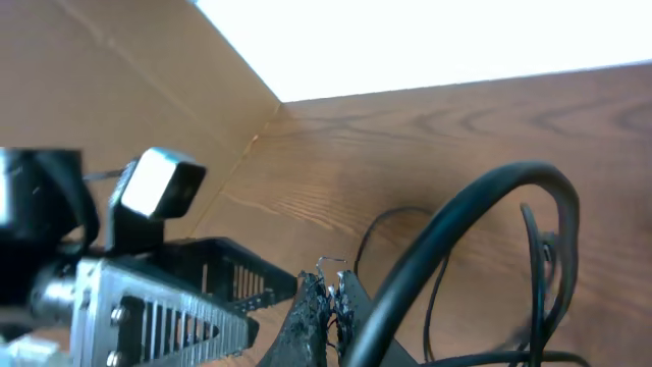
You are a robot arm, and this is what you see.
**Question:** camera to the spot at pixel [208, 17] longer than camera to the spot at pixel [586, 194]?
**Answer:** yep

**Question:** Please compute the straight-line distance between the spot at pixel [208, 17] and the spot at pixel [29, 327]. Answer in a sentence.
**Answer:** The spot at pixel [208, 17] and the spot at pixel [29, 327] sit about 83.4 cm from each other.

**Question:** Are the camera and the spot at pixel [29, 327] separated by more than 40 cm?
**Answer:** nope

